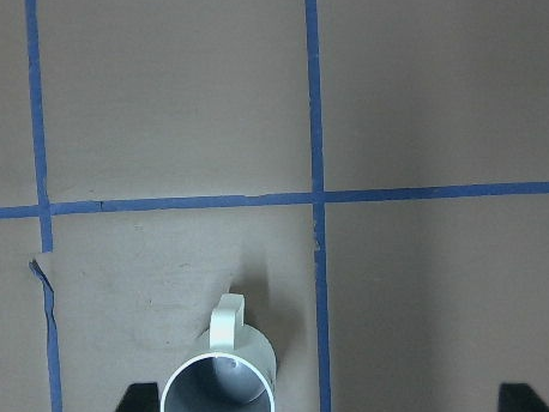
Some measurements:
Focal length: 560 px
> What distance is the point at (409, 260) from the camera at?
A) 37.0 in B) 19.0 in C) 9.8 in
B
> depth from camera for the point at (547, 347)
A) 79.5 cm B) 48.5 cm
B
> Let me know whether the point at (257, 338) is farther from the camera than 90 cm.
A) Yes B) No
B
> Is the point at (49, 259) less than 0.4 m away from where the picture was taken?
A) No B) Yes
A
